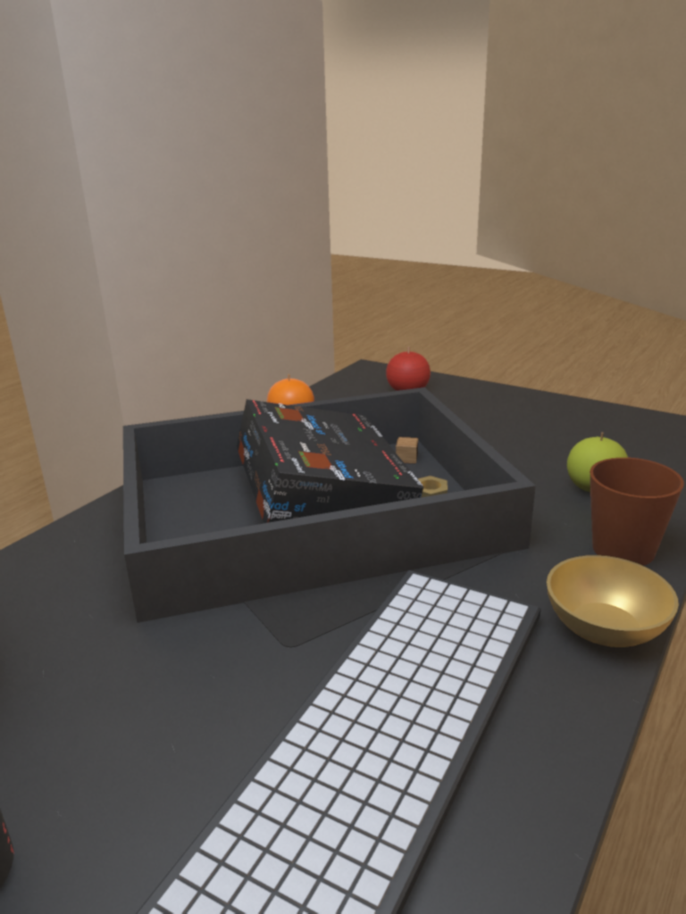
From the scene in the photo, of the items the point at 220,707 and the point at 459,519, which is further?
the point at 459,519

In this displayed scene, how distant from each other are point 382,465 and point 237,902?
45.4 cm

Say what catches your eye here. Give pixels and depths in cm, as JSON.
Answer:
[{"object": "box", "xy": [318, 461], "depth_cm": 73.8}, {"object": "cube", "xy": [407, 450], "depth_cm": 92.2}]

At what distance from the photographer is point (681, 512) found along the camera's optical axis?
2.652 ft

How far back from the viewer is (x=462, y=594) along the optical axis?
655 mm

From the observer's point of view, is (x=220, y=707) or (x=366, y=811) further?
(x=220, y=707)

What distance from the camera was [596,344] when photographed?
3.518 meters

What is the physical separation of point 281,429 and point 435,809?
445 mm

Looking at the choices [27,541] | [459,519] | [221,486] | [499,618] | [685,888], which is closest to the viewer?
[499,618]

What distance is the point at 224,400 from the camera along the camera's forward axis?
6.107 ft

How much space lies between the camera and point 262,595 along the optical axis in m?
0.683

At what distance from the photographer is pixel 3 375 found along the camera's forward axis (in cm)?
332.5

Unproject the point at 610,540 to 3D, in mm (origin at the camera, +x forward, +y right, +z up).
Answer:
(710, 266, -83)

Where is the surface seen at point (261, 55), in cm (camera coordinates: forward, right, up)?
(170.1, -19.4, 95.5)

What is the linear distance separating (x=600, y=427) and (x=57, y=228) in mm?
1130

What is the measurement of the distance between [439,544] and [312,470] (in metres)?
0.147

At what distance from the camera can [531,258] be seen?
505.1 centimetres

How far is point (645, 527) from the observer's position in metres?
0.687
